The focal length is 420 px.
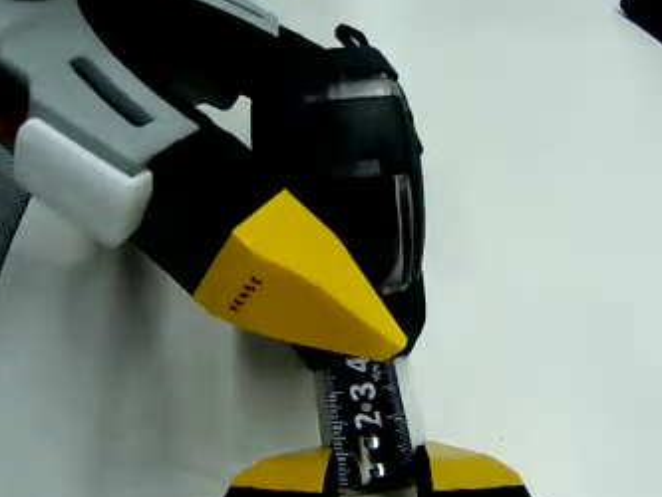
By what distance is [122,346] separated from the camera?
0.512ft

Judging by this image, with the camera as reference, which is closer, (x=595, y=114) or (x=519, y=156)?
(x=519, y=156)

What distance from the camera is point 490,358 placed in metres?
0.138

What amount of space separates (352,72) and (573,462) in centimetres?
13.8

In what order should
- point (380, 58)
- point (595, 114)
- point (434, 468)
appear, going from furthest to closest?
point (595, 114) → point (380, 58) → point (434, 468)

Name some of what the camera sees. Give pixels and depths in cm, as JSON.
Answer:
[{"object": "tape measure", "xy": [358, 169], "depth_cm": 9.7}, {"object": "blade", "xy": [358, 402], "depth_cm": 11.9}]

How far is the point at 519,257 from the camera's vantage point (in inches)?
6.38

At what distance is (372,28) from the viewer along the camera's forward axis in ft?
1.021

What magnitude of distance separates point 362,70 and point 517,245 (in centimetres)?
10.4

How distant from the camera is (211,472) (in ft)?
0.404

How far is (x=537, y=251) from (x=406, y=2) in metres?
0.299

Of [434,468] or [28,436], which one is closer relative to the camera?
[434,468]

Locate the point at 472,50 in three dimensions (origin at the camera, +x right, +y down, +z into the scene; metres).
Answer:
(0.102, -0.147, 0.276)

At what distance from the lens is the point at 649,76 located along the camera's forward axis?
25.3 cm

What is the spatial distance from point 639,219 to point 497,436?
0.132 metres

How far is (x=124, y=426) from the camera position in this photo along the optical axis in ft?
0.443

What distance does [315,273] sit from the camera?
0.303 feet

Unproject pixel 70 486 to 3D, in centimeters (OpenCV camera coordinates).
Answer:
(-10.2, 8.9, 12.0)
